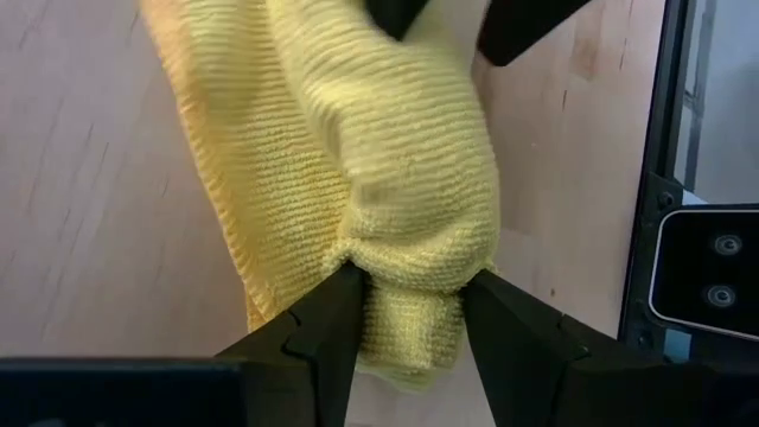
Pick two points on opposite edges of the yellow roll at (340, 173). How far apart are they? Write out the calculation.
Physical size ≈ 7.3 cm
Edge pixels: (218, 215), (485, 125)
Apparent size = √((485 − 218)² + (215 − 125)²) = 282 px
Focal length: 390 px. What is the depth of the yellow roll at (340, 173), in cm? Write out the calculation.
Depth = focal length × physical size ÷ apparent size = 390 × 7.3 ÷ 282 = 10.1 cm
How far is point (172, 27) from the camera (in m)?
0.097
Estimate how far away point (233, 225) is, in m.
0.101
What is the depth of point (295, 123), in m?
0.105
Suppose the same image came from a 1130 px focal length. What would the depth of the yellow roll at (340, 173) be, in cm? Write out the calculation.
Depth = focal length × physical size ÷ apparent size = 1130 × 7.3 ÷ 282 = 29.3 cm
